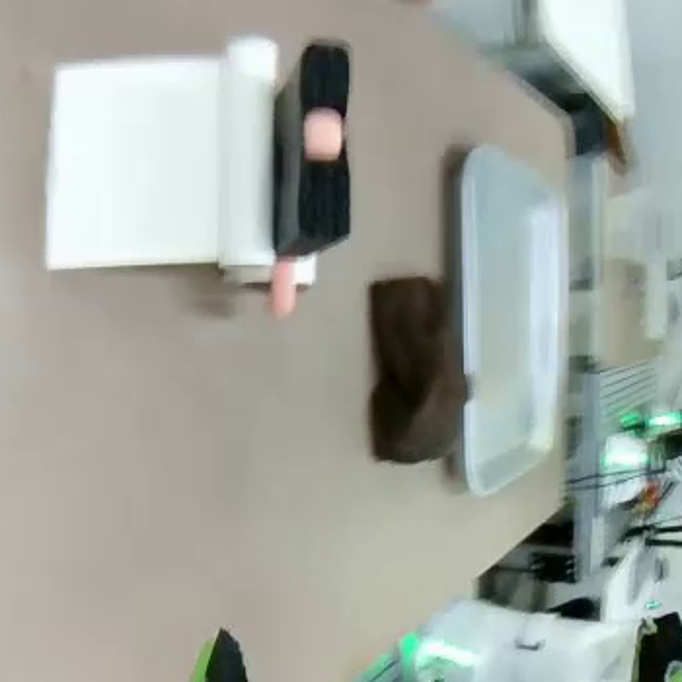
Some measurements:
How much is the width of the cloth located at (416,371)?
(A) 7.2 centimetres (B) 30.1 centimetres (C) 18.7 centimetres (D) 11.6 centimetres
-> A
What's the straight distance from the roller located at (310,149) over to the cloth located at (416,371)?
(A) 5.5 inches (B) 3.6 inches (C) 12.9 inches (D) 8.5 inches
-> C
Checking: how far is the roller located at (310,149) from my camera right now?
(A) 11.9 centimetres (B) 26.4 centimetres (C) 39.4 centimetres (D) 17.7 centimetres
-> B
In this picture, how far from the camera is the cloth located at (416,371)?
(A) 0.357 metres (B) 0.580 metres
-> B
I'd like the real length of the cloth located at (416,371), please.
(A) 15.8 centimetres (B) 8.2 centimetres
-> A
